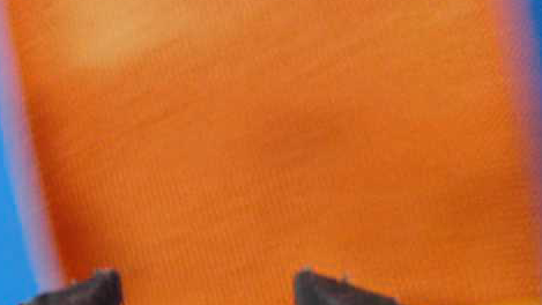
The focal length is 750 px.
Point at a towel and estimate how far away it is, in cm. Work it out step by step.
Location: (271, 148)
Opposite edges: (33, 188), (536, 121)
Size in the image = sqrt((536 - 33)**2 + (188 - 121)**2) = 507 px
Real size ~ 14.9 cm
Depth = focal length * real size / size in the image = 750 * 14.9 / 507 = 22.0 cm
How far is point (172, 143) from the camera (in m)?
0.23
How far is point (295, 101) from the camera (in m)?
0.22
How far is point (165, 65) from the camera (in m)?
0.23
